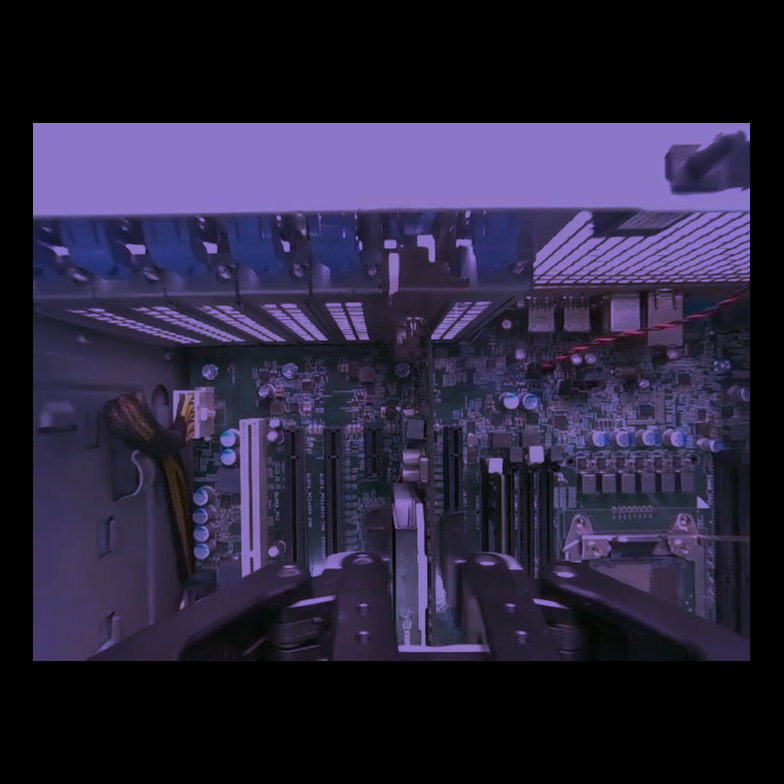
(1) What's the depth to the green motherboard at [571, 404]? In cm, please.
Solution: 23.3 cm
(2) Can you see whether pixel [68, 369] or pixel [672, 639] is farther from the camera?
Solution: Pixel [68, 369]
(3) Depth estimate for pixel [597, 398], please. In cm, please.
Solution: 23.3 cm
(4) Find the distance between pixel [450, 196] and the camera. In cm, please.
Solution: 8.2 cm
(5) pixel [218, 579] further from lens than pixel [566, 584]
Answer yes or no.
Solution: Yes
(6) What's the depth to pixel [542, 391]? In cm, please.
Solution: 23.2 cm
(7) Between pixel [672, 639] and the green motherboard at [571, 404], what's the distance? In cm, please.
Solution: 16.8 cm
